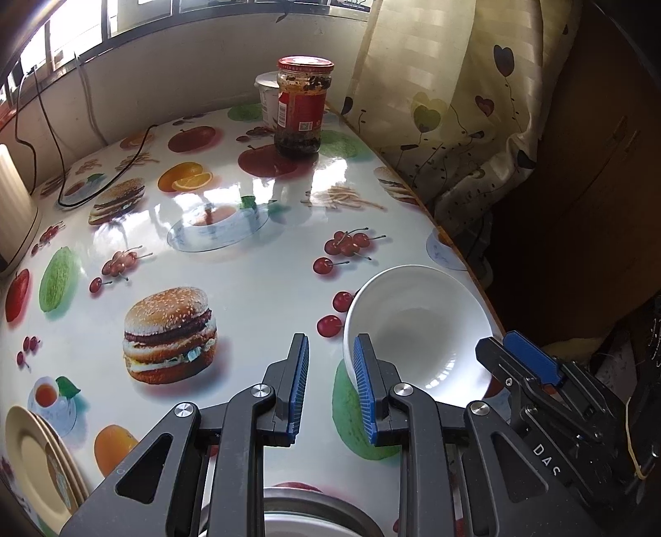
* **nearer item, point [270, 454] vs point [329, 185]:** Point [270, 454]
* **lens-to-point [459, 386] distance:** 14 cm
* **depth of point [341, 478]:** 14 cm
* **far object point [504, 217] vs point [225, 267]:** Point [504, 217]
* **point-to-point distance point [459, 386]–point [341, 478]:** 11 cm
* **point [529, 286] depth (from camera):** 67 cm
* **point [504, 217] → point [225, 267] length:** 83 cm
